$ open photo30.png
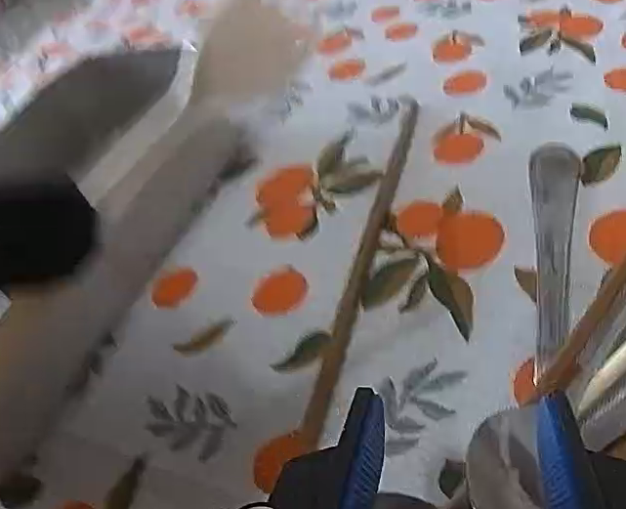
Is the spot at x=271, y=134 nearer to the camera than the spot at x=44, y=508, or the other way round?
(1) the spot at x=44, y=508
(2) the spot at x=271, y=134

(1)

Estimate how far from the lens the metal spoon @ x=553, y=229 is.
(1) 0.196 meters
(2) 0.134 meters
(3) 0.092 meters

(1)

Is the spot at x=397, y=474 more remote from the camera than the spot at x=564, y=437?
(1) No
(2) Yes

(2)

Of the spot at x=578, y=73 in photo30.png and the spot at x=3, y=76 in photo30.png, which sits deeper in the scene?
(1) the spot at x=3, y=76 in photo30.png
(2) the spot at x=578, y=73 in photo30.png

(1)

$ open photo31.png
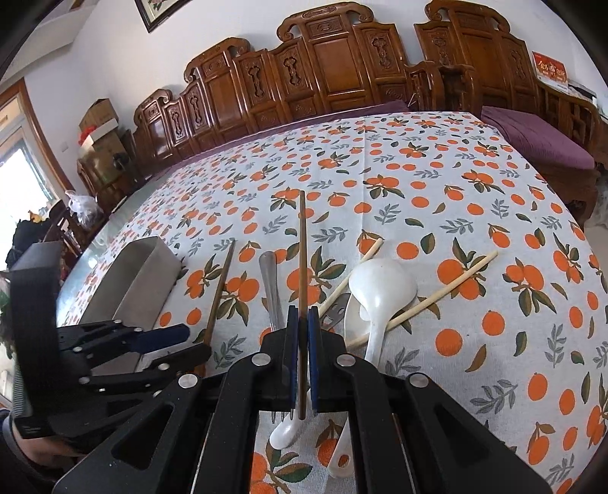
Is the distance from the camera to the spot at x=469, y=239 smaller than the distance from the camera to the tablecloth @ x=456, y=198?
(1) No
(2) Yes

(2)

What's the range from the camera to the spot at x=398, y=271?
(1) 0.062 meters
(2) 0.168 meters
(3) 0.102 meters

(2)

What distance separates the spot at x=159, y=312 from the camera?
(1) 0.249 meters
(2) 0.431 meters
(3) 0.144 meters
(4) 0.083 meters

(1)

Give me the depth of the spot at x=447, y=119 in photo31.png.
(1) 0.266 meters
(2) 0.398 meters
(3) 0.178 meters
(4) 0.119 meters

(2)

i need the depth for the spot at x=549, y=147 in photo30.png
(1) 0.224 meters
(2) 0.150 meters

(1)

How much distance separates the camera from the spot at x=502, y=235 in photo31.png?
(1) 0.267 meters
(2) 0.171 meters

(2)

